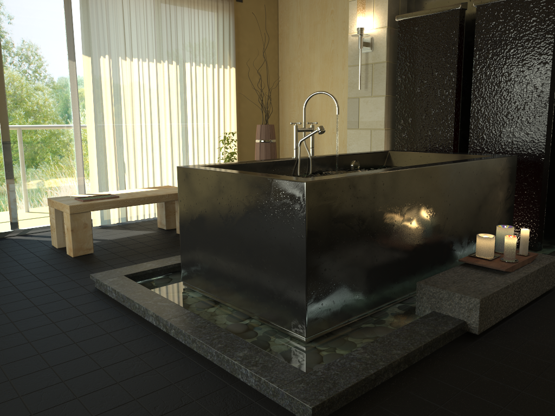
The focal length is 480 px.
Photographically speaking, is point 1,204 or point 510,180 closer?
point 510,180

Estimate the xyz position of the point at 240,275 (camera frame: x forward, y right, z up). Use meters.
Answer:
(2.46, -0.19, -0.39)

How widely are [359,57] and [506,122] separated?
1486 mm

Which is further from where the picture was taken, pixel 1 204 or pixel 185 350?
pixel 1 204

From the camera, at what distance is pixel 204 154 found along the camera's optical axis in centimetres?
539

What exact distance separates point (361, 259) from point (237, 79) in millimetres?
3789

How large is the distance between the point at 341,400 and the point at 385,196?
1066 millimetres

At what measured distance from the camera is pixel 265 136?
5001 millimetres

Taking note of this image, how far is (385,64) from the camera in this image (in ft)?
14.6

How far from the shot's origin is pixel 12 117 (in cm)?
426

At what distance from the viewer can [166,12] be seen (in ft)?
16.0

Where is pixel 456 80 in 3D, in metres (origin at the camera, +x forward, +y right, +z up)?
(3.99, 1.49, 0.99)

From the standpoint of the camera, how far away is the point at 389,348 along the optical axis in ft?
6.45

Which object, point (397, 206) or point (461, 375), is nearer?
point (461, 375)

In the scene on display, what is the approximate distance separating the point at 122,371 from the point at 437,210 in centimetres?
186

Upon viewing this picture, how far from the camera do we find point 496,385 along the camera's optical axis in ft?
6.01

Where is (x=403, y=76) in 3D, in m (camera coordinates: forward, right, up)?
(4.35, 1.14, 1.12)

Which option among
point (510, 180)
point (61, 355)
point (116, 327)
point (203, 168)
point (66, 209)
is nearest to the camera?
point (61, 355)

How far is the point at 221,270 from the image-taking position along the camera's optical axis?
8.47 feet

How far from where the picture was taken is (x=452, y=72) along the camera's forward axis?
13.1ft

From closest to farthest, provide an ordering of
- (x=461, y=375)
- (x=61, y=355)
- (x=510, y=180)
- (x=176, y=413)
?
(x=176, y=413) < (x=461, y=375) < (x=61, y=355) < (x=510, y=180)

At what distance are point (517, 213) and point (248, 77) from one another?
11.0 ft

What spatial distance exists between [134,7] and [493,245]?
3899 mm
